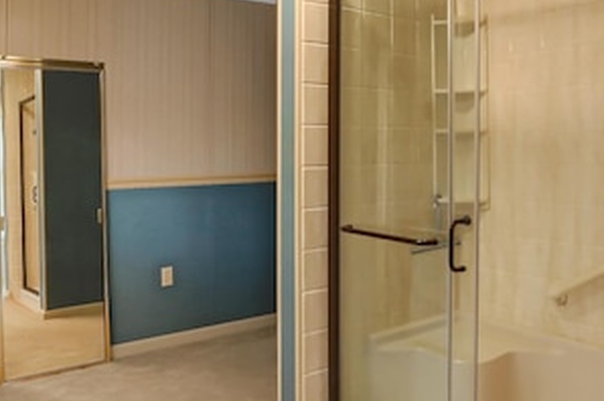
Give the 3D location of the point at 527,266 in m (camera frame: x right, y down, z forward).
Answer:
(1.01, 0.29, 2.77)

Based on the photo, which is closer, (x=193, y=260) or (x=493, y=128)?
(x=493, y=128)

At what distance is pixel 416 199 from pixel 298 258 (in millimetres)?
510

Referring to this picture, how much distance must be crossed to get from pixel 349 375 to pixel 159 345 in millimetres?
2086

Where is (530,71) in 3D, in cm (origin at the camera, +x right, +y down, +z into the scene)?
(101, -57, 270)

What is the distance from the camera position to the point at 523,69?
107 inches

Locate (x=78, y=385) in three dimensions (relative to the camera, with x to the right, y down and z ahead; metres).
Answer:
(-1.22, 1.01, 3.68)

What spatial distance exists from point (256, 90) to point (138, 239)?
52.8 inches

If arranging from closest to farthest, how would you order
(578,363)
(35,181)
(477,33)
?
1. (477,33)
2. (578,363)
3. (35,181)

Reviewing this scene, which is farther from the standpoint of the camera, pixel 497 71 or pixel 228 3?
pixel 228 3

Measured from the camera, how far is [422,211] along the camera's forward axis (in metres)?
2.28

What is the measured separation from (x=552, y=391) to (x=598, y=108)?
116cm

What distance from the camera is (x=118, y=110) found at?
4012 mm

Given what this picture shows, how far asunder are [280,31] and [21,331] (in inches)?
95.4

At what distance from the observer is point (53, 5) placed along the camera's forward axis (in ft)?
12.2

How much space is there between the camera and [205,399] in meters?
3.45

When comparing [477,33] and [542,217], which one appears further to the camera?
[542,217]

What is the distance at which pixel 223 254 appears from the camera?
4.54m

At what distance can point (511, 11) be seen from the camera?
2721mm

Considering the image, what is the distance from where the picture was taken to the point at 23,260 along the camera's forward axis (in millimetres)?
3778

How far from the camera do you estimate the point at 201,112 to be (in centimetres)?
435

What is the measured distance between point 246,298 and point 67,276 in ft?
4.13

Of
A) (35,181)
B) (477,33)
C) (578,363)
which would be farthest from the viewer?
(35,181)
